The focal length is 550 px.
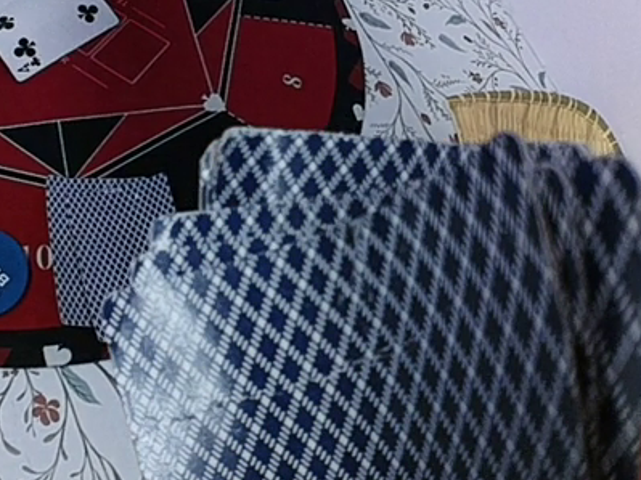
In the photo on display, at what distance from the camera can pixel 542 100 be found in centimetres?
44.9

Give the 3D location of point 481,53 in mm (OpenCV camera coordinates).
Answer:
(156, -178, 491)

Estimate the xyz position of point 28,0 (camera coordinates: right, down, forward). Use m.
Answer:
(-0.201, -0.157, 0.309)

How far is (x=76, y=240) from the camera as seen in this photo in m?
0.274

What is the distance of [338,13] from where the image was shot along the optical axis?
42.5cm

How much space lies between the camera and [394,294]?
60 mm

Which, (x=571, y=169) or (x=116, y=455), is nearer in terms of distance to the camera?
(x=571, y=169)

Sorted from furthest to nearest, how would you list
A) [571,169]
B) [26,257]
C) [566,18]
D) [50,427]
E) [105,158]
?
1. [566,18]
2. [105,158]
3. [26,257]
4. [50,427]
5. [571,169]

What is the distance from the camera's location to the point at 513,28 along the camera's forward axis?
1.758 feet

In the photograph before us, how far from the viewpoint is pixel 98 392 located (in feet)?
0.845

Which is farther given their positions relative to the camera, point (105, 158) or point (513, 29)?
point (513, 29)

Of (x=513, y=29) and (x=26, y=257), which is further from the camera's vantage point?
(x=513, y=29)

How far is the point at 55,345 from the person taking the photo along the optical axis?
0.254 m

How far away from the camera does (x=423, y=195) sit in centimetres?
6.0

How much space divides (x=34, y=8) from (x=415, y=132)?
0.293m

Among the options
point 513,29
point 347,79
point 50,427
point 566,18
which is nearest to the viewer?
point 50,427

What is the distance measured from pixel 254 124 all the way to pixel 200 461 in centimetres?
30.5

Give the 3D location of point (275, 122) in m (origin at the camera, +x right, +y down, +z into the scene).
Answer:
(-0.030, -0.078, 0.359)

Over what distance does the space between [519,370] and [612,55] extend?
1.690 ft

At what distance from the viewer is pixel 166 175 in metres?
0.313

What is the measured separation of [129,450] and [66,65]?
23.4 centimetres

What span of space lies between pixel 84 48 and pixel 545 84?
1.436 ft

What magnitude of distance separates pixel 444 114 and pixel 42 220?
0.314m
